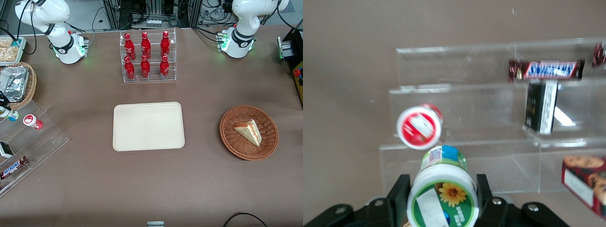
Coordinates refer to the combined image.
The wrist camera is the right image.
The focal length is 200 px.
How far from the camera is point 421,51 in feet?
1.337

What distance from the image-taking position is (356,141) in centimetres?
43.1

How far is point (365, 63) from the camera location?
1.348 feet

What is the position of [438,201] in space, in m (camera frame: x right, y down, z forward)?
(-0.011, 0.063, 0.140)

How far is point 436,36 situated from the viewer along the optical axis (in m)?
0.404

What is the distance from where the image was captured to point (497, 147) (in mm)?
285

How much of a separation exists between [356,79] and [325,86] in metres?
0.068

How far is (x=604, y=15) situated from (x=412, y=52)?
40.3cm

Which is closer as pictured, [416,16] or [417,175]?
[417,175]

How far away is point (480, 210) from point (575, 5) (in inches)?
17.94

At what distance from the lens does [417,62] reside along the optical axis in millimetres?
410

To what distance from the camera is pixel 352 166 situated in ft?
1.435

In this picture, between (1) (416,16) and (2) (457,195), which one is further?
(1) (416,16)

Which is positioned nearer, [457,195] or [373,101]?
[457,195]

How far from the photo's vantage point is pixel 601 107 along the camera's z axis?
0.402 m

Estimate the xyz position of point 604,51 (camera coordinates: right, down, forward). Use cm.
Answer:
(28.1, -11.6, 36.3)

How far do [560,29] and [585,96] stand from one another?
0.148 meters
